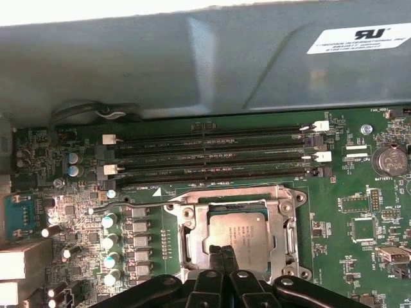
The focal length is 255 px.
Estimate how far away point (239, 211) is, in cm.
18.0
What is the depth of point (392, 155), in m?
0.178
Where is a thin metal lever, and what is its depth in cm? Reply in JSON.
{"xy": [129, 205], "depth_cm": 18.3}
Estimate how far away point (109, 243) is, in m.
0.178
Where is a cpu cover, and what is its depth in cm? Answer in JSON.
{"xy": [282, 224], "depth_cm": 17.7}
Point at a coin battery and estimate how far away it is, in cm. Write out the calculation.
Position in the image: (391, 160)
Edges: (392, 147), (392, 175)
Size in the image = 175 - 147 = 28 px
True size ≈ 2.0 cm
Depth = focal length · true size / size in the image = 255 · 2.0 / 28 = 18.2 cm
